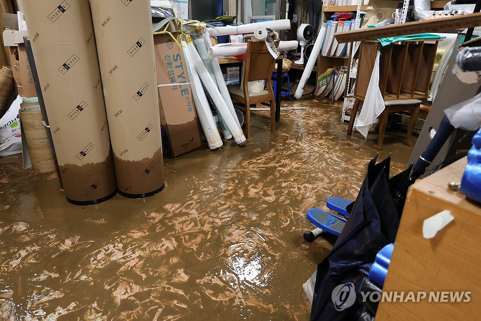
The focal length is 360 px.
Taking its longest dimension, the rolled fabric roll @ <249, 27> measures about 0.78 metres.
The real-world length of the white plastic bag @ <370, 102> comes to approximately 0.76 metres.
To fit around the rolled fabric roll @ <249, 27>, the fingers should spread 0.09 metres.
